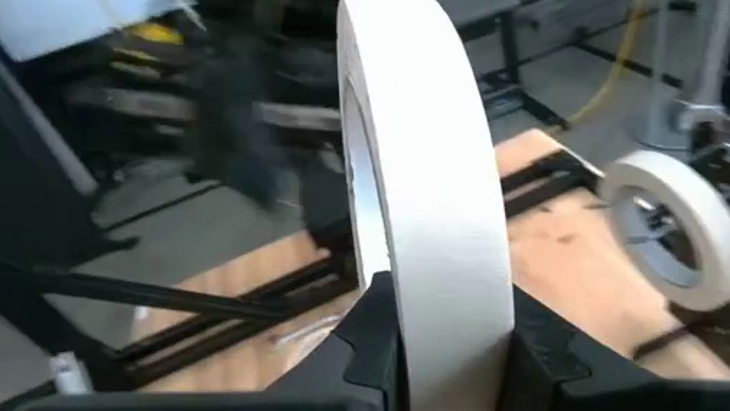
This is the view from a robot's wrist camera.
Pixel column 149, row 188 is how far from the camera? 318.1 centimeters.
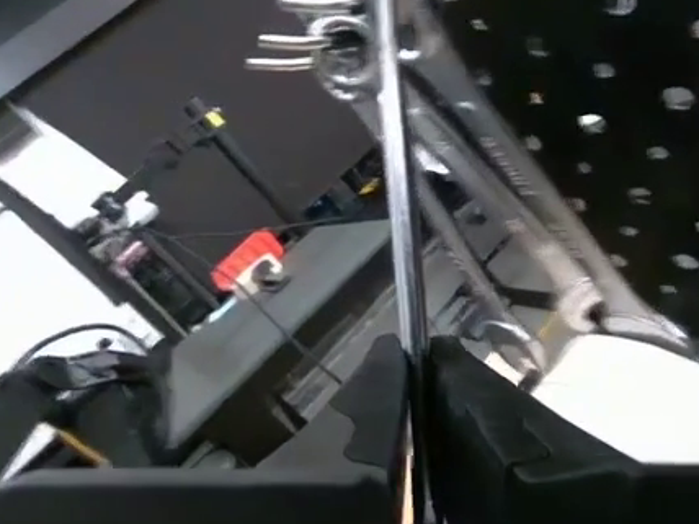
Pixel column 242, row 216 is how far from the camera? 278.6 centimeters.
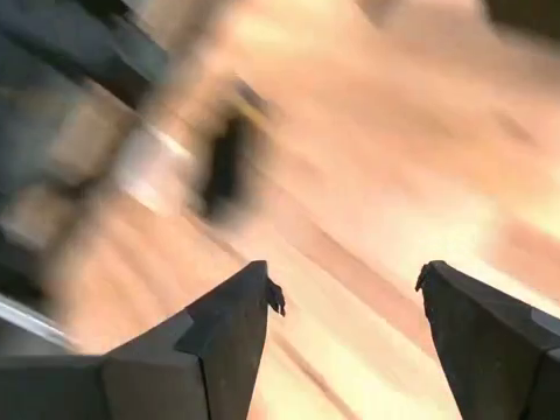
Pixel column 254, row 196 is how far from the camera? 46.5 centimeters.
